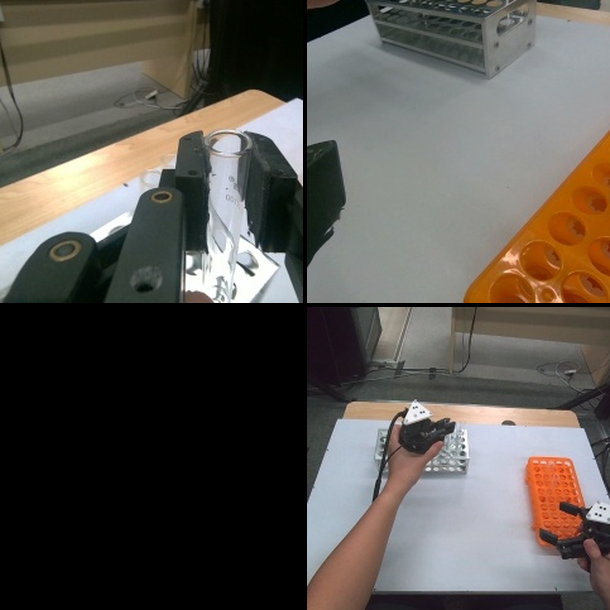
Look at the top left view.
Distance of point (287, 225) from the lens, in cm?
7.6cm.
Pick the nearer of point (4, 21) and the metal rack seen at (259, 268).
The metal rack seen at (259, 268).
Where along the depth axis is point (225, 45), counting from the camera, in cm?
131.1cm.
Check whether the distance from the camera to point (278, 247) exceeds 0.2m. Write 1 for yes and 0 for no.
0
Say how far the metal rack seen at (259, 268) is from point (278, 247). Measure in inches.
4.1in.
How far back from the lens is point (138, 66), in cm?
239.2cm.
